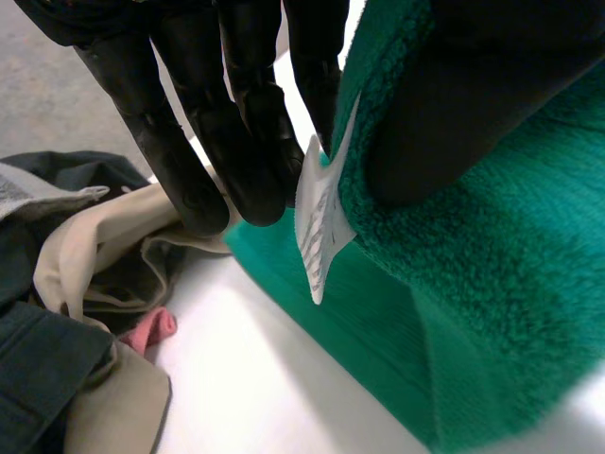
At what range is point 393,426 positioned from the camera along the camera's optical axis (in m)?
0.169

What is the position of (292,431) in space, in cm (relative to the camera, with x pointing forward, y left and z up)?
(18.1, 0.5, -9.9)

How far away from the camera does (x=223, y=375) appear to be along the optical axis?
223mm

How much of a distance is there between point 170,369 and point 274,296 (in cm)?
8.8

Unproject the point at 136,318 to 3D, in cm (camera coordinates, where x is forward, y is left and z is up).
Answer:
(28.8, 13.0, -6.9)

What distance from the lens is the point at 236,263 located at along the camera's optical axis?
28.6cm

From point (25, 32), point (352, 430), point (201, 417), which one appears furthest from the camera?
point (25, 32)

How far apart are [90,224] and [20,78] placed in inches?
17.04

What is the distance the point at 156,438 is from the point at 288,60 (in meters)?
0.569

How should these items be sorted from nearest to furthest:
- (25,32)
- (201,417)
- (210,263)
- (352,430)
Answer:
(352,430)
(201,417)
(210,263)
(25,32)

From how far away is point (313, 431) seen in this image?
177 millimetres

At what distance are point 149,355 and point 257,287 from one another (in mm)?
95

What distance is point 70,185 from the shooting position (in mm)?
313

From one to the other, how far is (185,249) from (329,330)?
6.83 inches

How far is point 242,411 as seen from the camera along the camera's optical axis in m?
0.200

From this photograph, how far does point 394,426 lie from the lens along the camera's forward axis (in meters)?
0.169

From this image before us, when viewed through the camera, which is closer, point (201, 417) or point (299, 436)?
point (299, 436)

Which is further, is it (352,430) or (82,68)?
(82,68)

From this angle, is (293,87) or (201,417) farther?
(293,87)

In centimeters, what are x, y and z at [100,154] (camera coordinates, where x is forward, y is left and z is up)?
(39.1, 21.5, 8.0)

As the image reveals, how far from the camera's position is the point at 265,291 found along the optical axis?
0.829 feet

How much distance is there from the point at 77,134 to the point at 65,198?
37.1 centimetres

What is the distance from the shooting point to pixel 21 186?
0.261 m
